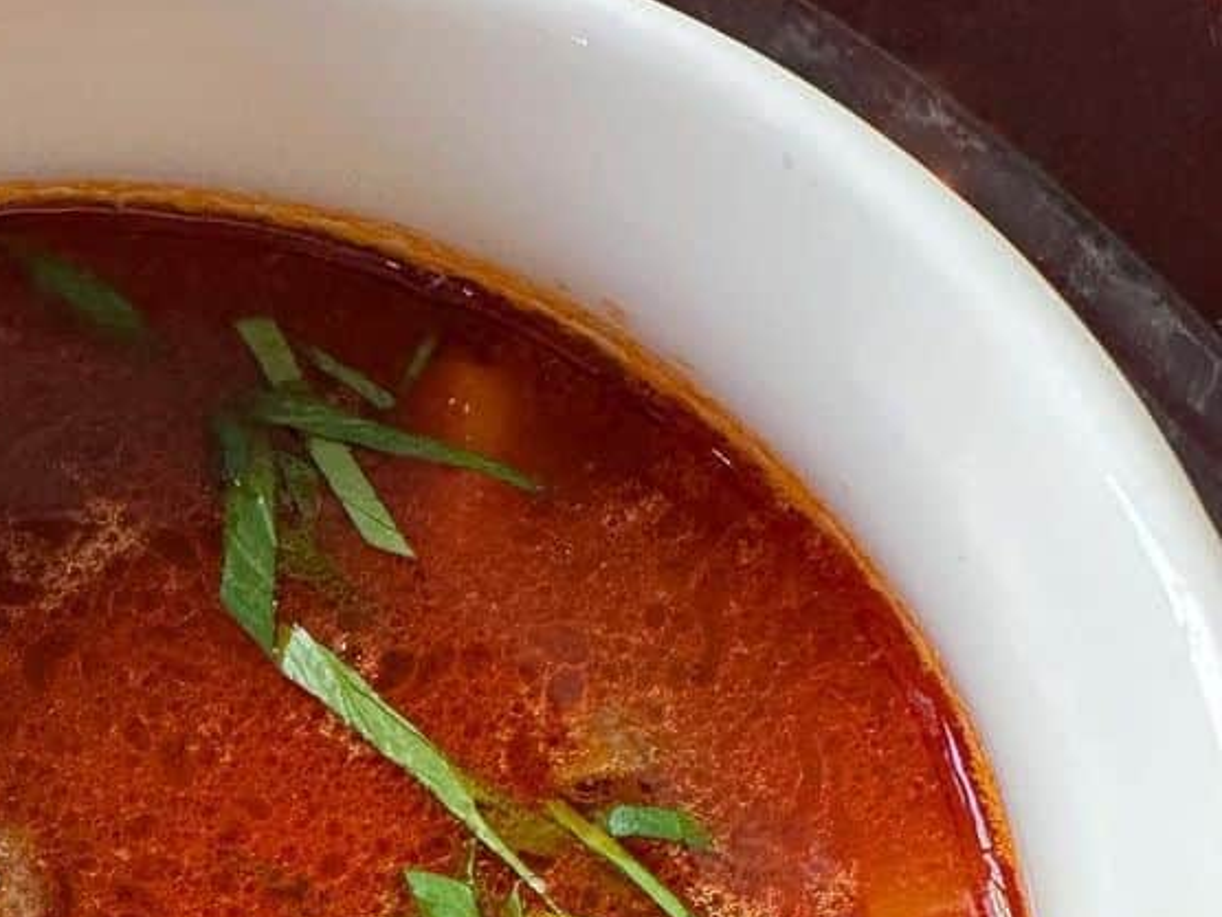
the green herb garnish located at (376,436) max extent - 2.1 cm.
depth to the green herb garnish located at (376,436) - 28.9 cm.
